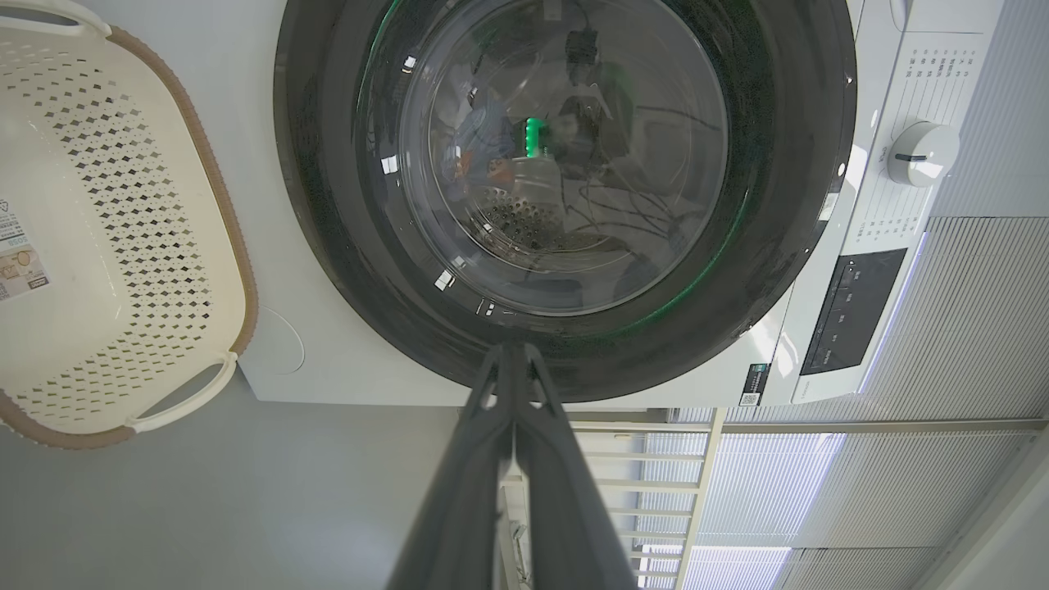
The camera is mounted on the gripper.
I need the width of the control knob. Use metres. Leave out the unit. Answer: 0.045
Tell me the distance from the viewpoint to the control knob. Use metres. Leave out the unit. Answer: 0.286
